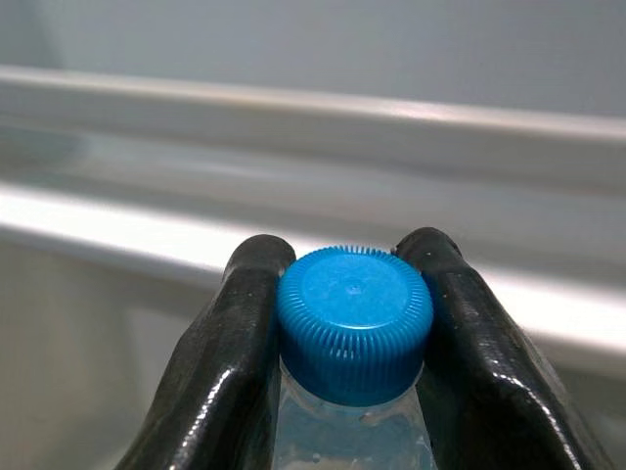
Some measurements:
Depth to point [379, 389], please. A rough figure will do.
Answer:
7 centimeters
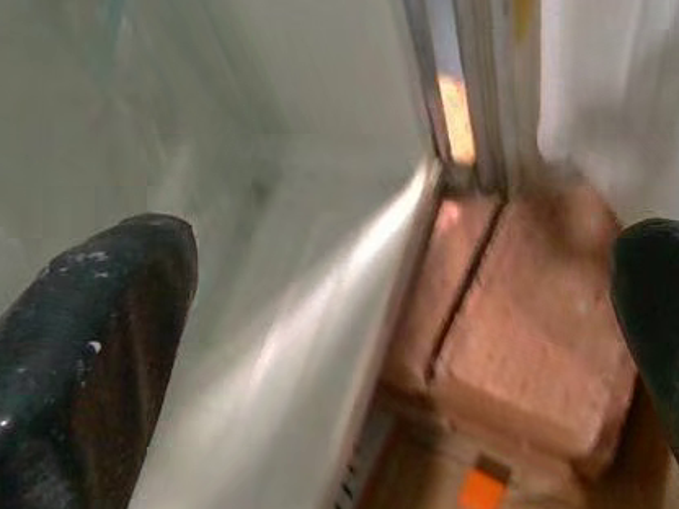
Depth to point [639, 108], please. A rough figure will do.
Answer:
22 centimeters
